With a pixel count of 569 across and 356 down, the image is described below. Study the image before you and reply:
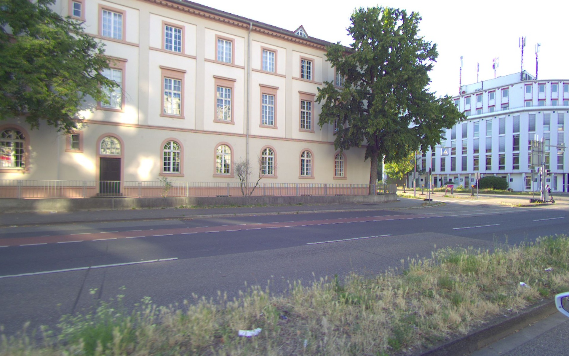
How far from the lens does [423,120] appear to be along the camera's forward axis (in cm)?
2367

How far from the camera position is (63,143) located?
658 inches

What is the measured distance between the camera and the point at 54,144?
16.2 m

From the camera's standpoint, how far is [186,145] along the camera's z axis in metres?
20.0

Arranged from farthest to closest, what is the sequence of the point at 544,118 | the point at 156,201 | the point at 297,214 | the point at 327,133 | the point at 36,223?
the point at 544,118, the point at 327,133, the point at 156,201, the point at 297,214, the point at 36,223

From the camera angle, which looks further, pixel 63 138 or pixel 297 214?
pixel 63 138

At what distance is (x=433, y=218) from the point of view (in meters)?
12.6

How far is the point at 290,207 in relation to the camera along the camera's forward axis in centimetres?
1646

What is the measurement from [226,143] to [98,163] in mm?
8055

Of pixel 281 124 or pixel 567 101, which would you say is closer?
pixel 281 124

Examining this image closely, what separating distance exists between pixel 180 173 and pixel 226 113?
18.1 feet

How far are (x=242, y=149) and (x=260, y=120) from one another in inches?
109

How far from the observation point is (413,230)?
29.7ft

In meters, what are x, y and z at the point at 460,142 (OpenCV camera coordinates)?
(43.36, -8.99, 72.87)

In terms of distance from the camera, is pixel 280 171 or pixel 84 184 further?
pixel 280 171

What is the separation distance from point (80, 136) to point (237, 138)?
31.6ft

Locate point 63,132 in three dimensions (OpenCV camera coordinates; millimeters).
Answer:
(-12776, -2614, 16736)

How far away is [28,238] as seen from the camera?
7.50 m

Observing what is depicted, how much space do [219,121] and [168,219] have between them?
35.3 ft

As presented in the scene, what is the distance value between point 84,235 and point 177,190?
463 inches

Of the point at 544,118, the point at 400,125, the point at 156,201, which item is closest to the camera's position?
the point at 156,201

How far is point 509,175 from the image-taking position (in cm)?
6037

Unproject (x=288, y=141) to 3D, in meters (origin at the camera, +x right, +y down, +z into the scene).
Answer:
(0.16, -3.00, 23.79)
